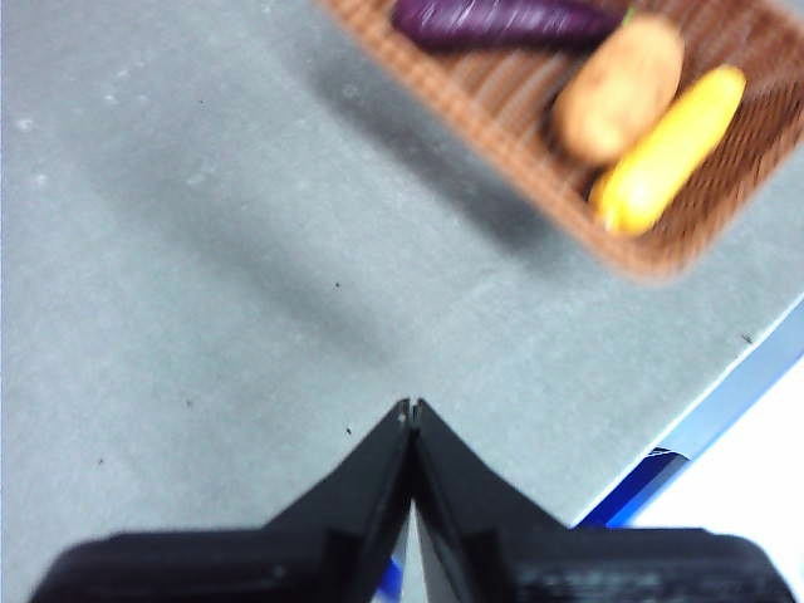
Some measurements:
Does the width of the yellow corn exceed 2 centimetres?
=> yes
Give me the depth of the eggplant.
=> 40.1 centimetres
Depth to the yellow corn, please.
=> 35.6 centimetres
